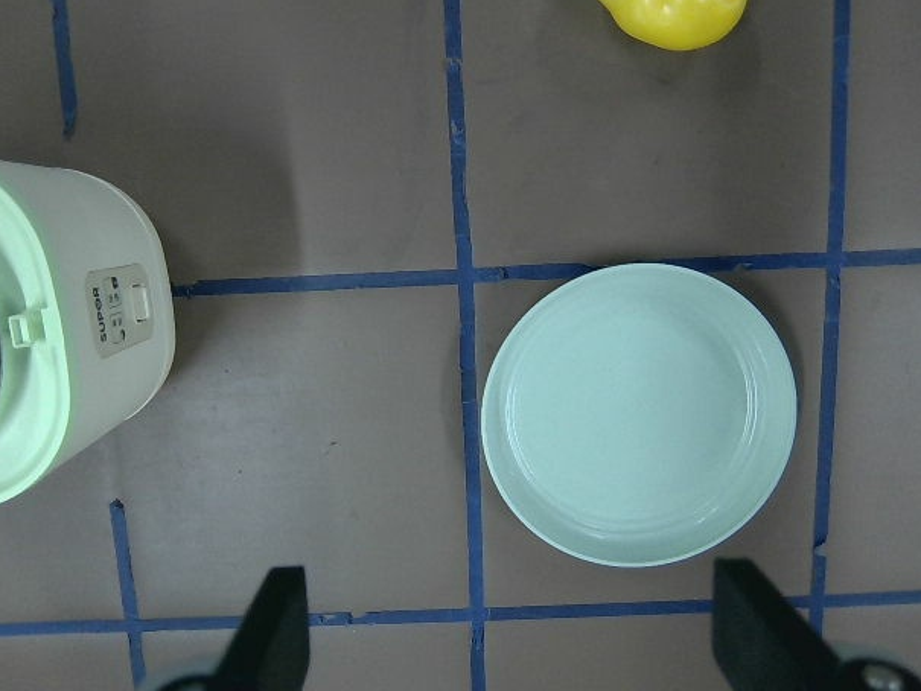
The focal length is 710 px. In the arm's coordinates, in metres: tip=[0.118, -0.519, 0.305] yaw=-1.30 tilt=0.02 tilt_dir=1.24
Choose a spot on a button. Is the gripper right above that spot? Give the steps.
Button: at (137, 294)
Going straight down, the gripper lands at: (479, 364)
Offset right in the picture ≈ -0.189 m
Offset up in the picture ≈ 0.056 m
Picture right, in the arm's axes = (cos(yaw), sin(yaw)) = (cos(-1.30), sin(-1.30)) = (0.267, -0.964)
Picture up, in the arm's axes = (-sin(yaw), cos(yaw)) = (0.964, 0.267)
Move = offset right × picture right + offset up × picture up = -0.189 × (0.267, -0.964) + 0.056 × (0.964, 0.267) = (0.004, 0.197) m
Goal = tip + move = (0.118, -0.519) + (0.004, 0.197) = (0.122, -0.322) m
Distance to move = √(0.004² + 0.197²) = 0.197 m
Lined up (within 0.02 m)? 0.197 ≥ 0.02, so no
